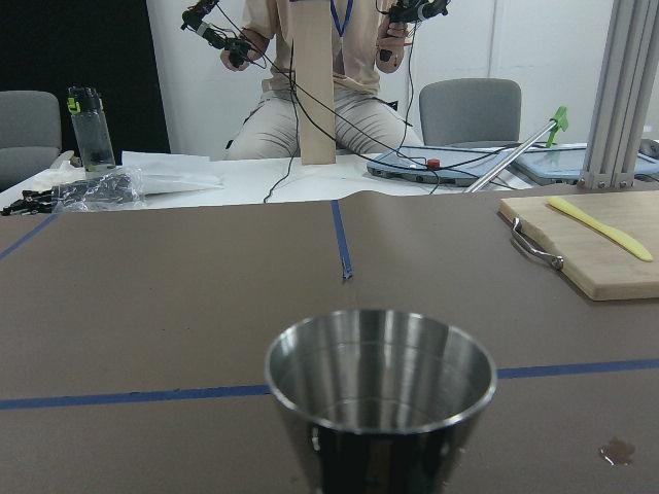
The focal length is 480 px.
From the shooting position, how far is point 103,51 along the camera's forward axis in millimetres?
2196

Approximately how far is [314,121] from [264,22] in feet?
2.114

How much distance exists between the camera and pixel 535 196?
0.668 meters

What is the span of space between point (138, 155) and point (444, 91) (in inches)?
49.35

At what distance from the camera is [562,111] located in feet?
4.229

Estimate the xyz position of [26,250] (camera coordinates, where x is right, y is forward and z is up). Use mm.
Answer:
(-367, 578, -1)

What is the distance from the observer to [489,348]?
371 mm

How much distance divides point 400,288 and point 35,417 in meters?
0.308

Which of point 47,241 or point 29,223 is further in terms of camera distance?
point 29,223

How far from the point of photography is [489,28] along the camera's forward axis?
2.432m

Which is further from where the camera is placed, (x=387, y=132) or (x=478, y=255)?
(x=387, y=132)

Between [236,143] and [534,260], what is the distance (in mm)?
1125

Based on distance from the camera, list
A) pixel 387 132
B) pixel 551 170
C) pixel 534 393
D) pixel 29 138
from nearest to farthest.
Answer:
pixel 534 393
pixel 551 170
pixel 387 132
pixel 29 138

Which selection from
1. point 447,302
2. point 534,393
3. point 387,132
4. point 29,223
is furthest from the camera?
point 387,132

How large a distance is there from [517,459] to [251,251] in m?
0.358

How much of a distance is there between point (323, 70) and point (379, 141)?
1.072ft

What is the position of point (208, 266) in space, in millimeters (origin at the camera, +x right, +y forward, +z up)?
(-132, 521, -18)

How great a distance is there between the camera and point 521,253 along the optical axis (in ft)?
1.693

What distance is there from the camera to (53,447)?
0.298 metres

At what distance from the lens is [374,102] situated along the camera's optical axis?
158.8 cm

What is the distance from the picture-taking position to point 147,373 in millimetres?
360

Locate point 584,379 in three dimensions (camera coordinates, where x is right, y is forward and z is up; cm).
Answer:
(17.8, 33.5, -9.1)

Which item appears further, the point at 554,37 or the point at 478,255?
the point at 554,37
